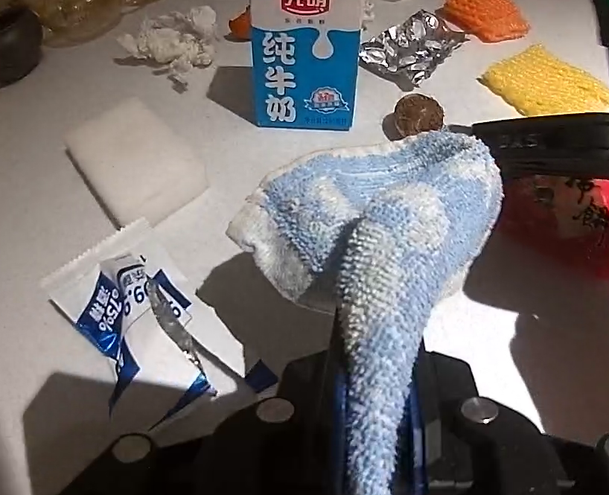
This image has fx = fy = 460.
pixel x=400, y=355 z-depth: 9.6cm
depth diff pixel x=47, y=1 - pixel x=30, y=450: 17.7cm
pixel x=400, y=355 to pixel x=397, y=16 straight line: 40.2cm
pixel x=604, y=340 z-depth: 19.9cm
depth at pixel x=397, y=16: 40.3cm
pixel x=446, y=13/pixel x=543, y=190 farther from lens: pixel x=446, y=13
